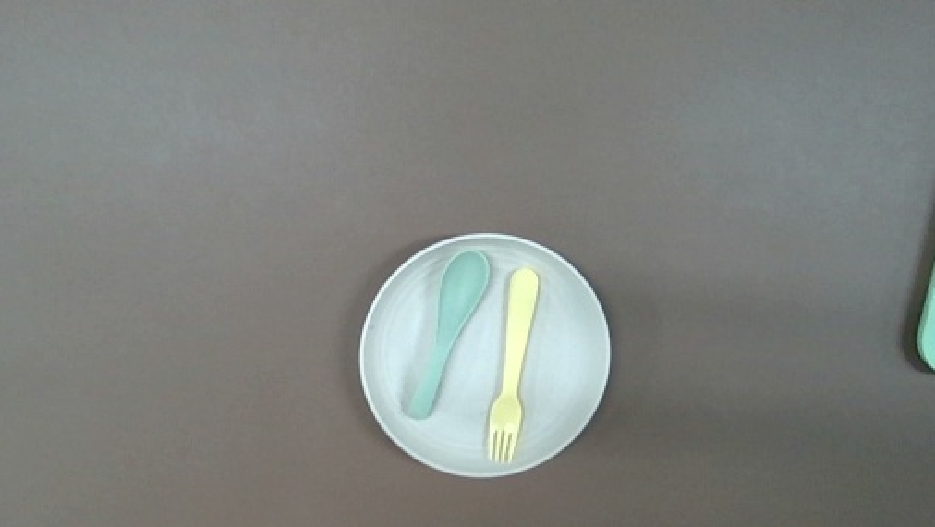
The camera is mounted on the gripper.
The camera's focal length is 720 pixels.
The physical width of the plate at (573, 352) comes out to 20.3cm.
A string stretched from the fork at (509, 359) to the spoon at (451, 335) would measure 5.1cm.
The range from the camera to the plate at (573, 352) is 58.8cm.
